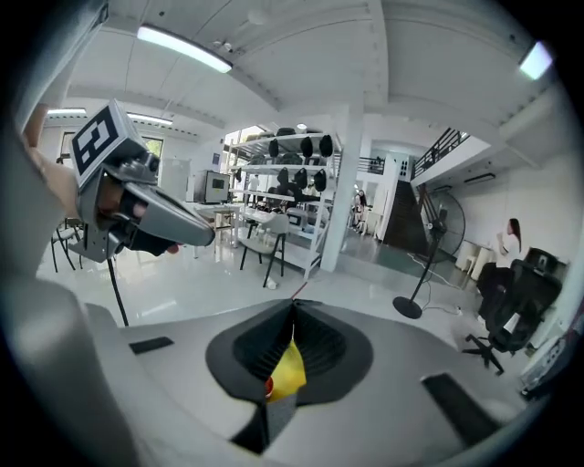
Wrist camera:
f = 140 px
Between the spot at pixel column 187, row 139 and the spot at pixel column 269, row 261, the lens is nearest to the spot at pixel column 269, row 261.
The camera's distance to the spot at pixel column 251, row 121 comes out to 2.71 m.
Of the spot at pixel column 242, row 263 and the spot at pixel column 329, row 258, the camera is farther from the spot at pixel column 329, row 258.
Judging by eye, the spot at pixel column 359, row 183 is 7.14 m from the camera.
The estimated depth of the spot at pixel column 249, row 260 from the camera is 2.10 m.
